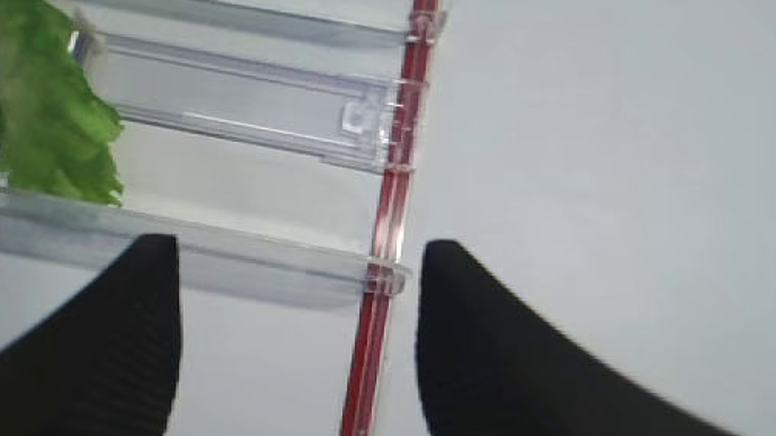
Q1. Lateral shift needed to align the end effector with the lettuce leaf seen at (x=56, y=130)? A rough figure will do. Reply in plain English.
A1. 79 millimetres to the left, approximately.

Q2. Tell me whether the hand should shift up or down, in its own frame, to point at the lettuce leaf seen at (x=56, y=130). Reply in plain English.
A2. For pointing at the lettuce leaf seen at (x=56, y=130), the required vertical shift in gripper coordinates is down.

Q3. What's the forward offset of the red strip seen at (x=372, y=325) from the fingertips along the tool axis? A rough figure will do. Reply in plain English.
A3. Approx. 129 millimetres.

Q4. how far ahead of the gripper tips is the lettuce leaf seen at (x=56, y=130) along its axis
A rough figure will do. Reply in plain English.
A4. 118 millimetres more.

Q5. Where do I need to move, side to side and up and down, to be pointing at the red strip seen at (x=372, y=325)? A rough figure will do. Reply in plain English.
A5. I'd say 25 millimetres to the right and 106 millimetres down.

